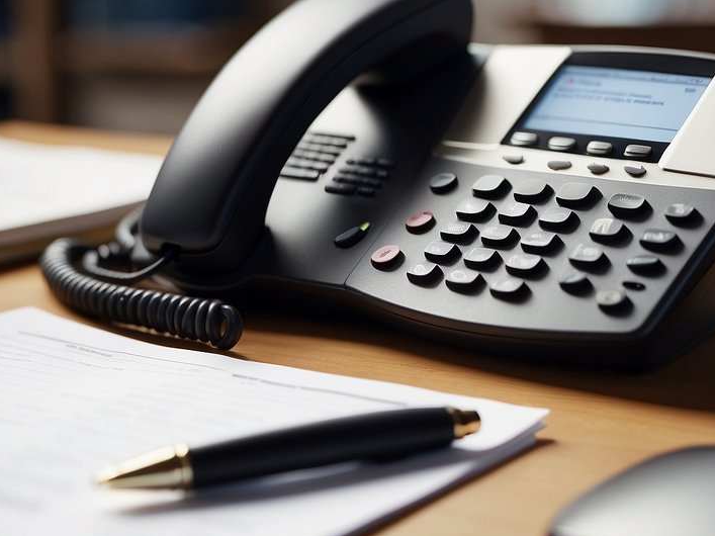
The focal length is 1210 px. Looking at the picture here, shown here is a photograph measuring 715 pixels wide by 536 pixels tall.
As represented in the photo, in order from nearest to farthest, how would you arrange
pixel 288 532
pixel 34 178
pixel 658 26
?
pixel 288 532 → pixel 34 178 → pixel 658 26

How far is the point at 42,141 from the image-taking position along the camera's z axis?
115 centimetres

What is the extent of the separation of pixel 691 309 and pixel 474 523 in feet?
0.58

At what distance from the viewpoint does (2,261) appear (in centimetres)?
72

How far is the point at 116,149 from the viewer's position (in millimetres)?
1096

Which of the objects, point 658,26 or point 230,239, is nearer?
point 230,239

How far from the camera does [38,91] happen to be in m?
2.75

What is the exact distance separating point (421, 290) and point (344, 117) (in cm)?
16

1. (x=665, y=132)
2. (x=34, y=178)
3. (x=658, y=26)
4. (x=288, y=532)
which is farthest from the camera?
(x=658, y=26)

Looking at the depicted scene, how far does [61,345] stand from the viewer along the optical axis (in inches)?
21.2

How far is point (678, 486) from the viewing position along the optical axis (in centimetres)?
34

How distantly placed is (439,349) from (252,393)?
0.11m

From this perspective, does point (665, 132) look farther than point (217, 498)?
Yes

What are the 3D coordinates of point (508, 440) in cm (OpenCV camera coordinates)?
(5, 6, 42)

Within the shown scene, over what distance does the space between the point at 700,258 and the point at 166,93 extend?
101 inches

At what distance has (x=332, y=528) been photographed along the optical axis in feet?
1.17

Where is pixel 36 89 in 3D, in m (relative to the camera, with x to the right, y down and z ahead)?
(-0.72, -0.40, 2.75)

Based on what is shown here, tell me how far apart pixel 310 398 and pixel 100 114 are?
2641mm

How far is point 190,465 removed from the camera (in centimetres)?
37

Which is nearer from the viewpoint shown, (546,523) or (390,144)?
(546,523)

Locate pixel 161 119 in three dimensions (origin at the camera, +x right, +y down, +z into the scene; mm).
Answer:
(-469, -356, 2931)

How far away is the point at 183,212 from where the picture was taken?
585 millimetres

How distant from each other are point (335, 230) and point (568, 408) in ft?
0.56
